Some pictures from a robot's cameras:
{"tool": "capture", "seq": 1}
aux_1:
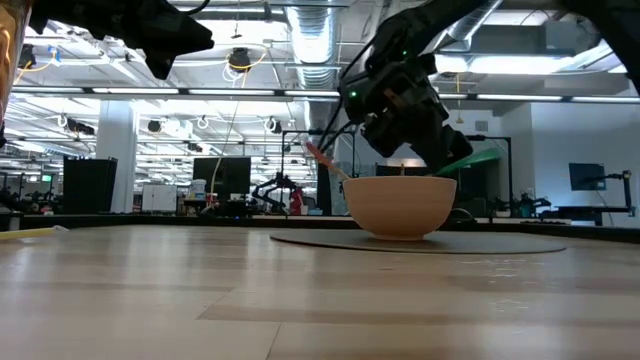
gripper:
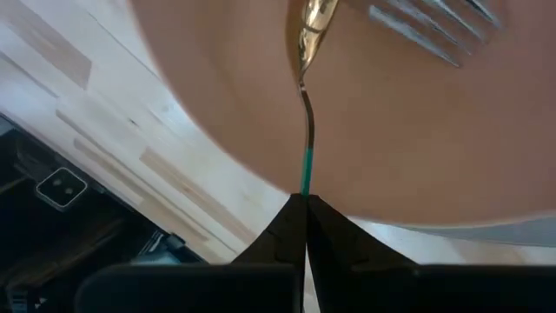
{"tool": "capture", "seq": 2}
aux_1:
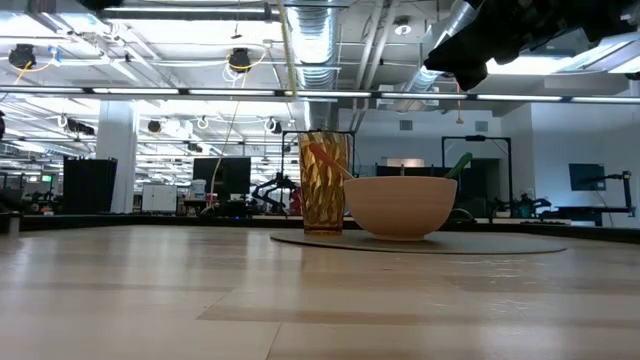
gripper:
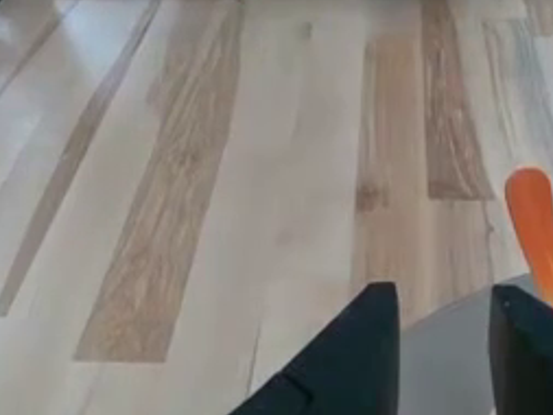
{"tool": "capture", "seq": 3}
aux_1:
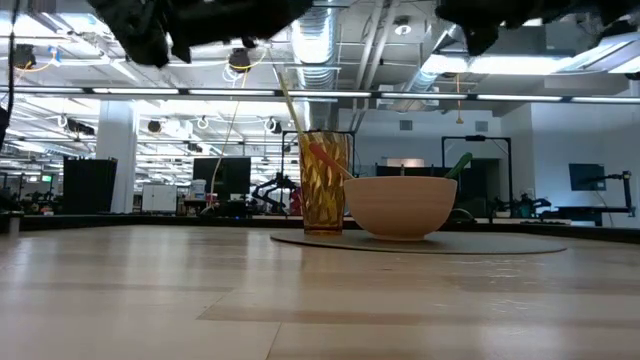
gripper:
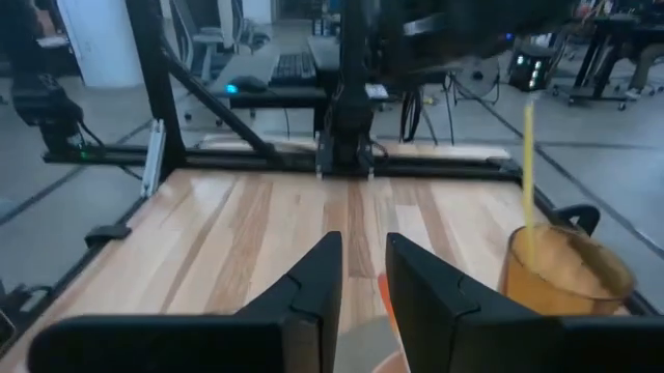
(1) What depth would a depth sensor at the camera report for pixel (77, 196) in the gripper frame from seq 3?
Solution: It's 2108 mm away.
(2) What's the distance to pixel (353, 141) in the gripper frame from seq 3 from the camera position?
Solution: Maybe 689 mm.
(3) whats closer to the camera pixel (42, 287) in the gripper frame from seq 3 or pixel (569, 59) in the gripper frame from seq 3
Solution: Pixel (42, 287) in the gripper frame from seq 3.
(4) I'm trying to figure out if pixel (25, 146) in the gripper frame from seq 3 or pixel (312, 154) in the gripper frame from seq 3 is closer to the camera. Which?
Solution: Going with pixel (312, 154) in the gripper frame from seq 3.
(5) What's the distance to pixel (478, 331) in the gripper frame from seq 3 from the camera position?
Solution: It's roughly 52 mm from the lens.
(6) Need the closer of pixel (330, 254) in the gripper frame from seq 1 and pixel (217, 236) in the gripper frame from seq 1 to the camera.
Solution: It's pixel (330, 254) in the gripper frame from seq 1.
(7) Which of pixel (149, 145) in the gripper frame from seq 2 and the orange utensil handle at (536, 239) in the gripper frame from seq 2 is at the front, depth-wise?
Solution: The closer one is the orange utensil handle at (536, 239) in the gripper frame from seq 2.
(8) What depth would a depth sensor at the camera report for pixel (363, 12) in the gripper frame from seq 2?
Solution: Looks like 579 mm.
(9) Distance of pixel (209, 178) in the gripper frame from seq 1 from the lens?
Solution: Depth: 276 mm.
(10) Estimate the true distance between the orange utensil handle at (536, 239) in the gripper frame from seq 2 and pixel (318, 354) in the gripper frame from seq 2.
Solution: Straight line: 184 mm.
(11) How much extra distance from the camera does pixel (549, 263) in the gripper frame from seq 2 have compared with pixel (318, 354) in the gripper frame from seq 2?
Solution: Pixel (549, 263) in the gripper frame from seq 2 is farther by 161 mm.
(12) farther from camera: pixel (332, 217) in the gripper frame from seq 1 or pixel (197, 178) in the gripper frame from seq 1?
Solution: The more distant is pixel (197, 178) in the gripper frame from seq 1.
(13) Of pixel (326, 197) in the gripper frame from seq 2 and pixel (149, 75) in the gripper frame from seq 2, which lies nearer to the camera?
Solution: Going with pixel (326, 197) in the gripper frame from seq 2.
